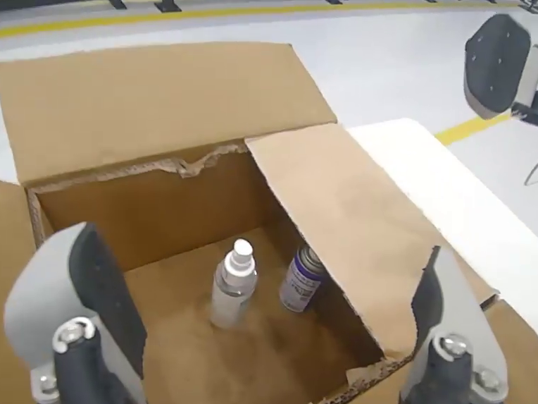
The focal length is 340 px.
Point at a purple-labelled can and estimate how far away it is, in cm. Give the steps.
Pixel: (304, 283)
Endpoints: (287, 270), (317, 289)
Apparent size = √((317 − 287)² + (289 − 270)²) = 36 px
Real size ≈ 3.6 cm
Distance from the camera = focal length × real size / apparent size = 340 × 3.6 / 36 = 34.0 cm
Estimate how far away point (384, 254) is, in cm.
28.8
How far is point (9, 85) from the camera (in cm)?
26.5
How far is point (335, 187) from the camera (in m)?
0.320
